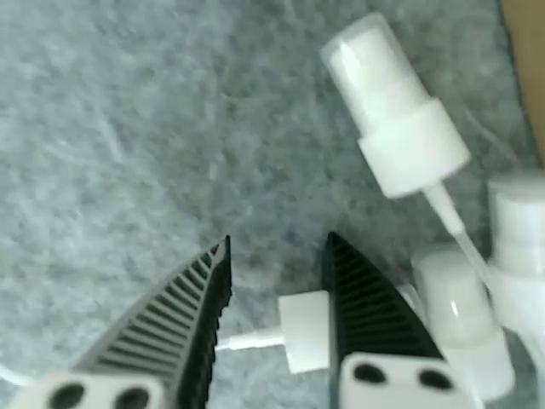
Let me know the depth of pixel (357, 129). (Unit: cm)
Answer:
13 centimetres
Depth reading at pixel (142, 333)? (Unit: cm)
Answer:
9 centimetres
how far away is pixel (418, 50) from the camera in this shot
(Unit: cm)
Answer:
12 centimetres
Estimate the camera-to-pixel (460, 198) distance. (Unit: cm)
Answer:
13 centimetres
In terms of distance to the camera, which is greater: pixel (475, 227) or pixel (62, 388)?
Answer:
Pixel (475, 227)
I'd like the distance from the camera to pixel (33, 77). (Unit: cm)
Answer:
13 centimetres
